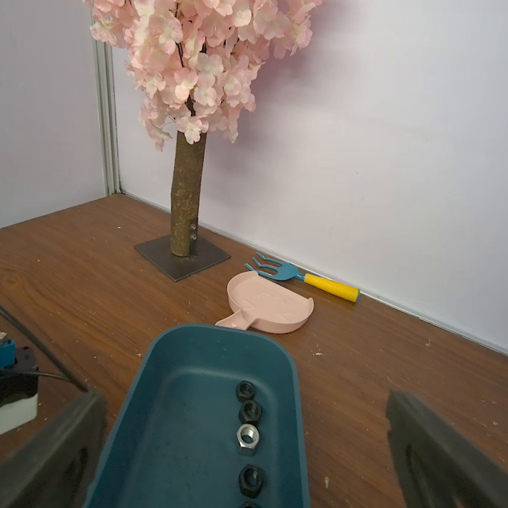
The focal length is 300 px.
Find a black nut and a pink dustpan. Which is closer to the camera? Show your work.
Black nut: pixel (251, 476), depth: about 30.3 cm
Pink dustpan: pixel (266, 307), depth: about 55.1 cm
Comparison: 30.3 < 55.1
Closer: black nut
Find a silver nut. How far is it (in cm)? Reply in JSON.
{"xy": [248, 435], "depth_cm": 33.7}
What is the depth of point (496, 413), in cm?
40.6
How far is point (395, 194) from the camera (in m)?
0.532
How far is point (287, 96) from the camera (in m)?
0.576
